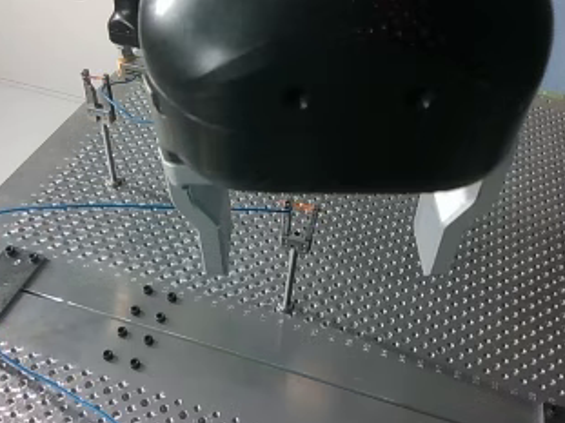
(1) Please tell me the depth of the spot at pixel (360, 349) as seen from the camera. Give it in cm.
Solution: about 60.6 centimeters
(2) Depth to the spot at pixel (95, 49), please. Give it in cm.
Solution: about 184.6 centimeters
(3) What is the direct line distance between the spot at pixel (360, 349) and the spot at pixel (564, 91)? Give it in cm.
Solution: about 84.1 centimeters
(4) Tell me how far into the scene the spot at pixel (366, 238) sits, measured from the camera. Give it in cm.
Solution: about 72.8 centimeters
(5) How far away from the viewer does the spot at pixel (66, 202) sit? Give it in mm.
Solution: about 727 millimeters
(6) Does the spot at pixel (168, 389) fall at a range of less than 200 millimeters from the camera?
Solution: no
